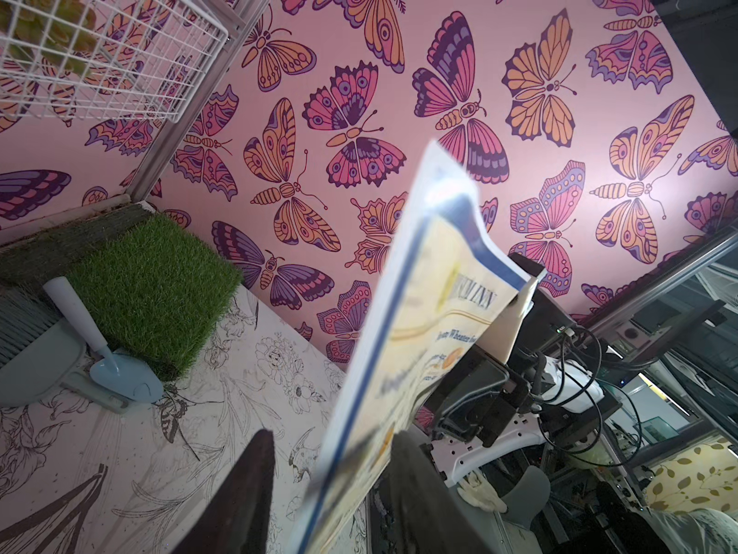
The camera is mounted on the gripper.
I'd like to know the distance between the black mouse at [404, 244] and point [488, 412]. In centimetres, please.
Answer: This photo doesn't show any black mouse.
